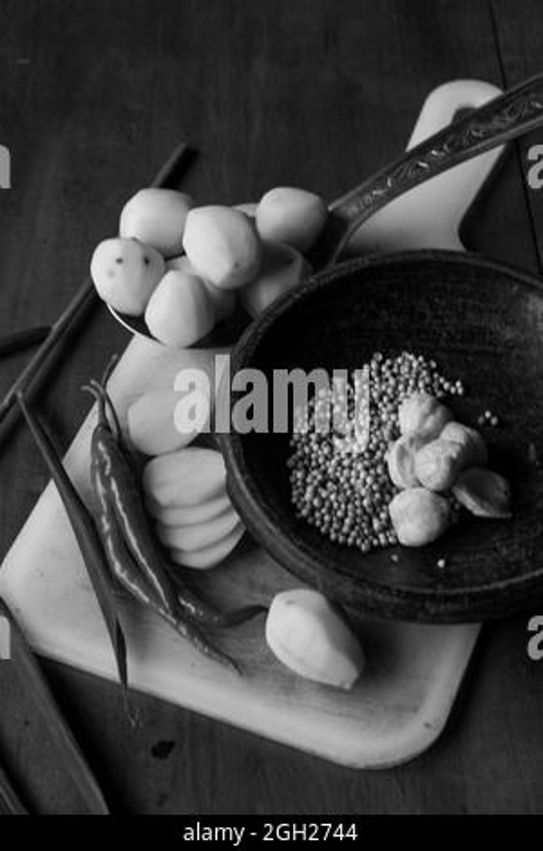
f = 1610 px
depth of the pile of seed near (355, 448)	81.2 centimetres.
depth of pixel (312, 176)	95.5 centimetres.
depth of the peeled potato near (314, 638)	75.6 centimetres.
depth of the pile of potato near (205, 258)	82.8 centimetres.
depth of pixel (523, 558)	77.6 centimetres.
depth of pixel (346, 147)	96.9 centimetres.
